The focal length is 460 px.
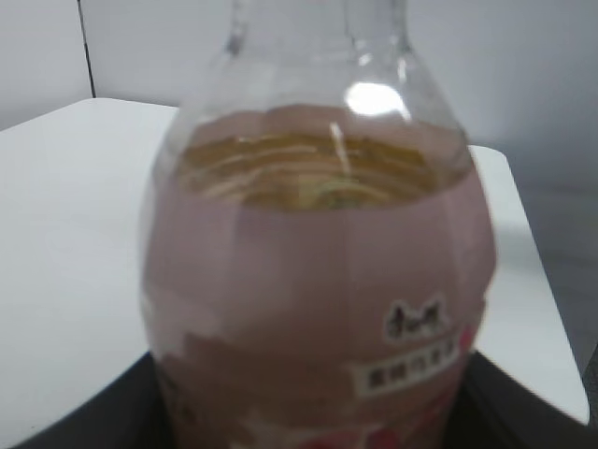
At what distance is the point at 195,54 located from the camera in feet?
1.72

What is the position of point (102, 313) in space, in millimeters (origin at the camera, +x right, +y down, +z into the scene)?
(-112, 58, 260)

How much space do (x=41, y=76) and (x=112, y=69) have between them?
0.259 ft

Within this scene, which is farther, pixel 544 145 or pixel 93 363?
pixel 544 145

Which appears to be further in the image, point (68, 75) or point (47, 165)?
point (68, 75)

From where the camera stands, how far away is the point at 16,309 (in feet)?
0.84

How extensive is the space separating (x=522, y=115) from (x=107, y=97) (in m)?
0.48

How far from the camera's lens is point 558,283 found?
533 mm

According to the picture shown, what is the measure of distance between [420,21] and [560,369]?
0.35 meters

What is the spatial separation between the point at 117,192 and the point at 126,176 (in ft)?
0.09

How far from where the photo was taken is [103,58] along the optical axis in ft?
1.87

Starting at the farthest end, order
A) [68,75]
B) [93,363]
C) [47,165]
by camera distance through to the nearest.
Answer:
[68,75] → [47,165] → [93,363]

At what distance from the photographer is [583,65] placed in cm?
42.2

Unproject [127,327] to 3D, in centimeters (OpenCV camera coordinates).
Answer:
(-9.6, 6.4, 25.3)

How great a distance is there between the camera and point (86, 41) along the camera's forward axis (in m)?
0.57

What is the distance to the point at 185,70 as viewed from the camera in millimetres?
539

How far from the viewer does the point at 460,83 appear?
0.47m

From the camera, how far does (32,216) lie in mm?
337

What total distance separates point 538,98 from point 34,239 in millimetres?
451

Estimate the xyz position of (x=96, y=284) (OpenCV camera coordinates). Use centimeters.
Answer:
(-12.5, 4.4, 28.0)

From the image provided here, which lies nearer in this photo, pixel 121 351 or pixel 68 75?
pixel 121 351

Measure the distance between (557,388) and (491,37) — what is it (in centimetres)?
33.7

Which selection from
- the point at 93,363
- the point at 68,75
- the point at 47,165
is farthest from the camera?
the point at 68,75
